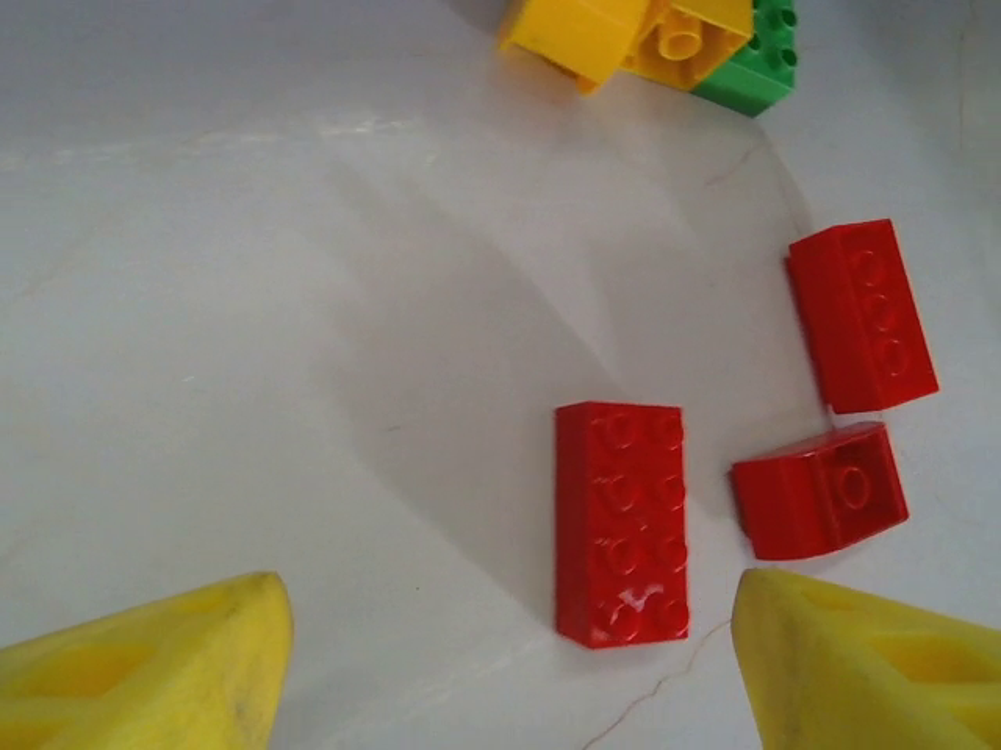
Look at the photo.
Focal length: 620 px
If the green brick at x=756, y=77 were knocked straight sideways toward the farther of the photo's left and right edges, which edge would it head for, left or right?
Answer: Left.
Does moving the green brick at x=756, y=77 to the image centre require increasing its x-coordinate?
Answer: No.
